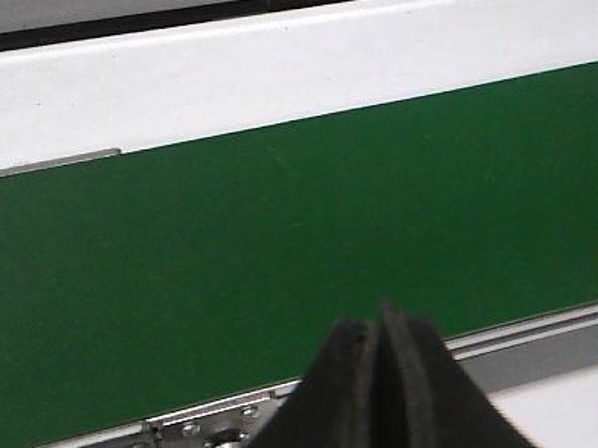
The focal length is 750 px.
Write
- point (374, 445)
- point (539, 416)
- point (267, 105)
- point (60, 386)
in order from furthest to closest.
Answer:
point (267, 105), point (539, 416), point (60, 386), point (374, 445)

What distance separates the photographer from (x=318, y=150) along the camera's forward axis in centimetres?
39.4

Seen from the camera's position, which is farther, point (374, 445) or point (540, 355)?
point (540, 355)

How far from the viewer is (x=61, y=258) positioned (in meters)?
0.365

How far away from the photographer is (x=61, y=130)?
0.506 metres

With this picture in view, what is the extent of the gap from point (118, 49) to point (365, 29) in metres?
0.179

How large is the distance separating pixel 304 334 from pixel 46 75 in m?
0.312

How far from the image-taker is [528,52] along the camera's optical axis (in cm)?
52.6

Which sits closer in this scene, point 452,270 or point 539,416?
point 452,270

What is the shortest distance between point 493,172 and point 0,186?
24.8 centimetres

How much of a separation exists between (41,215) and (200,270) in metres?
0.086

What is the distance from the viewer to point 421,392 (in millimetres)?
86

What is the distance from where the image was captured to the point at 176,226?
0.371 metres

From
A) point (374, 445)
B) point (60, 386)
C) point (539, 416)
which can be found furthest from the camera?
point (539, 416)

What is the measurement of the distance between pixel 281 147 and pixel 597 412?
211 millimetres

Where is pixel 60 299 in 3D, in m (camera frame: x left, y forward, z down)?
(0.106, 0.352, 0.034)

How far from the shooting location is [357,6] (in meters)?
0.567

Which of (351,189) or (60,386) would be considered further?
(351,189)

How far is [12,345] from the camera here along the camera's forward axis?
34.0 cm

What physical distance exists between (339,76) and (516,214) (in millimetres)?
206

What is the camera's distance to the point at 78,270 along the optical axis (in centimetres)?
36.0

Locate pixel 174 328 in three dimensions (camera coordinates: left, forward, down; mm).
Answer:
(54, 338, 46)

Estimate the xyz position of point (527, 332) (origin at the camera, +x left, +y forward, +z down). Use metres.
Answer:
(-0.103, 0.332, 0.049)
